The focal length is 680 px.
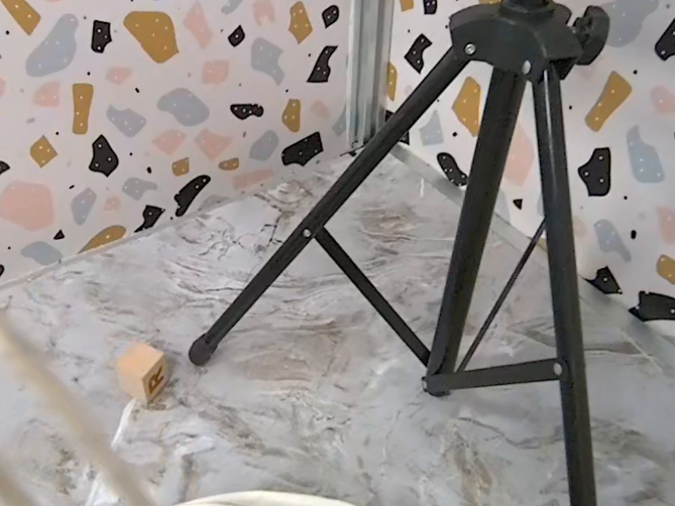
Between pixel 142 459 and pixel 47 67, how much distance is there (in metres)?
0.357

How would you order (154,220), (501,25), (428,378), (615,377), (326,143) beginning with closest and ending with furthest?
(501,25), (428,378), (615,377), (154,220), (326,143)

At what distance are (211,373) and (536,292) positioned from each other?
0.945 ft

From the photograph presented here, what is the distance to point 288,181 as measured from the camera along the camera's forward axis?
29.21 inches

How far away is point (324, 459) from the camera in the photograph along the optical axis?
0.485 metres

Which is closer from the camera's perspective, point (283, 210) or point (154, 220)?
point (283, 210)

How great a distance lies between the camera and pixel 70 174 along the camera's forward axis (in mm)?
668

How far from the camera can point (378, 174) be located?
2.463 ft

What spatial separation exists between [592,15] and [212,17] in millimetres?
411

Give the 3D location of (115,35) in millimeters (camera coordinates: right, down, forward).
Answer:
(-215, -194, 631)

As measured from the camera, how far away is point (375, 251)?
660mm

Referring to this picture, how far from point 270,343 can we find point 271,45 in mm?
325

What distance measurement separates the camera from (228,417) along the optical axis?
50.7 centimetres

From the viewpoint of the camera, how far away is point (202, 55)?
27.31 inches

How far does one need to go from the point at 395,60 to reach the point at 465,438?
1.415 feet

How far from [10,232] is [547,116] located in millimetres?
527

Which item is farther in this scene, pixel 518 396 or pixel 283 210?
pixel 283 210

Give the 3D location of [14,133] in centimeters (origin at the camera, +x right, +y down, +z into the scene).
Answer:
(-31.4, -10.8, 61.5)

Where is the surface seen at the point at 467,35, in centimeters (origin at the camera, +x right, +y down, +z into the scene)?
(6.4, -10.6, 38.5)

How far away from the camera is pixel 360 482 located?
18.66 inches

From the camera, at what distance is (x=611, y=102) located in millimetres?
595

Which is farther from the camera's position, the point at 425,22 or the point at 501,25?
the point at 425,22

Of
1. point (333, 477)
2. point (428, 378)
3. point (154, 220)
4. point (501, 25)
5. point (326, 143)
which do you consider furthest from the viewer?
point (326, 143)
